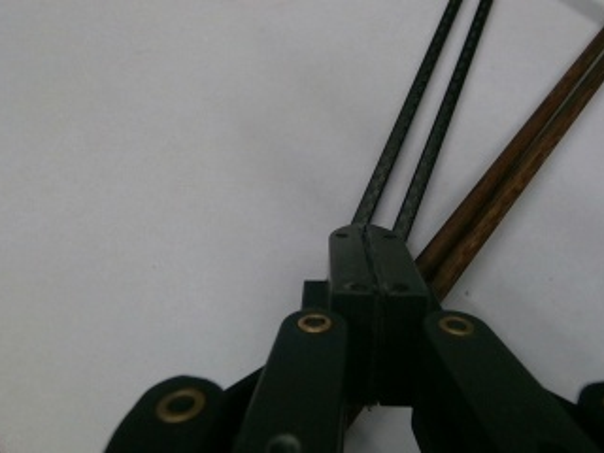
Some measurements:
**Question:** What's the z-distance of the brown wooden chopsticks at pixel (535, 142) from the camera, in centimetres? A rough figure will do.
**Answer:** Looks like 13cm.

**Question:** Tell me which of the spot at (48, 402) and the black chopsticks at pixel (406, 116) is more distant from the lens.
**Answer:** The black chopsticks at pixel (406, 116).

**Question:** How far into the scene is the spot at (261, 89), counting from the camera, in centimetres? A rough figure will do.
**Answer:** Depth: 15cm.

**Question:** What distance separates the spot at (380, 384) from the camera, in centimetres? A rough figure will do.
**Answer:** 7cm, roughly.

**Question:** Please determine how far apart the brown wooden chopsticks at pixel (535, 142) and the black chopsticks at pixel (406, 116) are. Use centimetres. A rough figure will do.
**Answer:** Looks like 4cm.

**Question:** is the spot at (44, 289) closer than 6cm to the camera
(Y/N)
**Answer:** N

